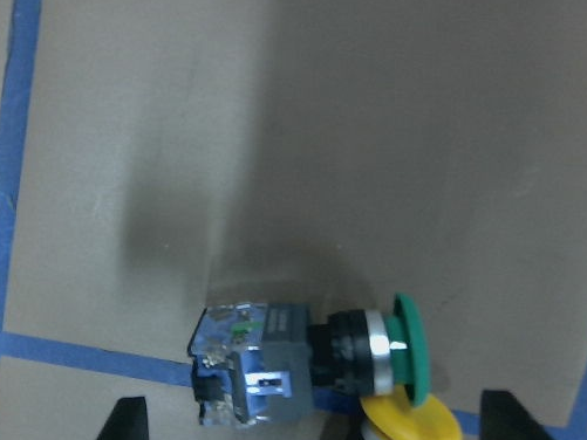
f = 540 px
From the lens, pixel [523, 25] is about 0.19 m away.
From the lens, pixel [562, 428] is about 0.23 m away.
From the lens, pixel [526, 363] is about 0.23 m away.
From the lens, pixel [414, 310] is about 0.19 m away.
